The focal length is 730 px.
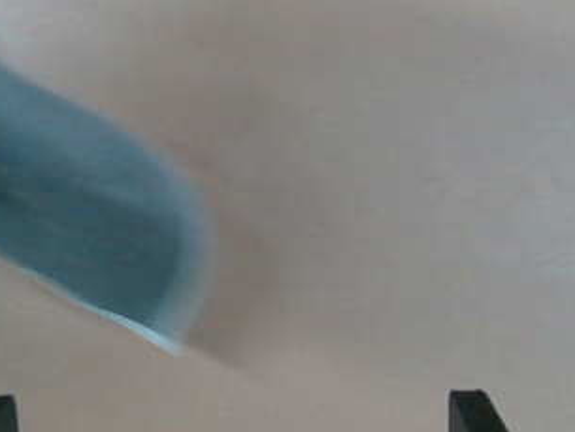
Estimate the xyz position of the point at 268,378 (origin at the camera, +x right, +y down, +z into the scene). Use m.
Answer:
(-0.012, 0.104, 0.490)

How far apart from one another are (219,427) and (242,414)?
17mm

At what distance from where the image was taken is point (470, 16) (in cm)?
48.9

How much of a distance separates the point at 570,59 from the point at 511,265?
0.476 feet

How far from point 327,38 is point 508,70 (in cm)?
12.5

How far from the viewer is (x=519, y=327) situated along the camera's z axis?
487mm

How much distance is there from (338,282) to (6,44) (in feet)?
0.93

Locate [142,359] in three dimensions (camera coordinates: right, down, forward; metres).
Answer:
(-0.095, 0.093, 0.492)

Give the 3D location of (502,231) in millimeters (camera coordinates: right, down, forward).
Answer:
(142, 9, 488)

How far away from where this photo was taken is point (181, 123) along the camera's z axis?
19.45 inches

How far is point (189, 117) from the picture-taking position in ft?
1.62

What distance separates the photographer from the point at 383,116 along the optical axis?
49.0 centimetres

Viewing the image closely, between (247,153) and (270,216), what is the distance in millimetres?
45

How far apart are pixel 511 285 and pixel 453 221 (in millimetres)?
56

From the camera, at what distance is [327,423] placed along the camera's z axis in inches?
19.26

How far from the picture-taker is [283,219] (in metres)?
0.49

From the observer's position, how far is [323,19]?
492mm

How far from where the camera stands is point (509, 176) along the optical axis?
48.8cm
